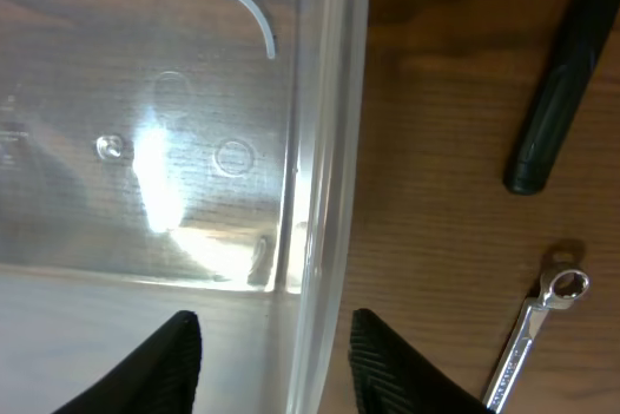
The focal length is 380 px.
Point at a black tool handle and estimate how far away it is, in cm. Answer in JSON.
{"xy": [587, 24], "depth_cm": 13.9}
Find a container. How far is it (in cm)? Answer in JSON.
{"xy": [126, 124], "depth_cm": 18.1}
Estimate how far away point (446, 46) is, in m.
0.154
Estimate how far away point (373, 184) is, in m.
0.183
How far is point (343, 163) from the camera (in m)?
0.180
